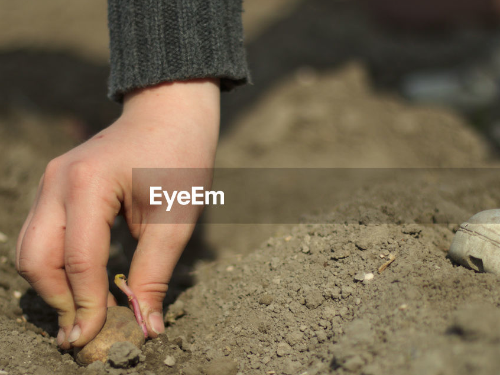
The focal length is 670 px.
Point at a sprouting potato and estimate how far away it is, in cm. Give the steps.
Pixel: (110, 336)
Opposite edges: (77, 362), (134, 317)
Size in the image = √((134 - 77)² + (362 - 317)²) = 73 px
True size ≈ 3.8 cm
Depth = focal length × true size / size in the image = 670 × 3.8 / 73 = 34.9 cm
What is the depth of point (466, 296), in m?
0.326
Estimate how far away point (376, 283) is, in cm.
35.2
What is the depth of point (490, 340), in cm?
28.4
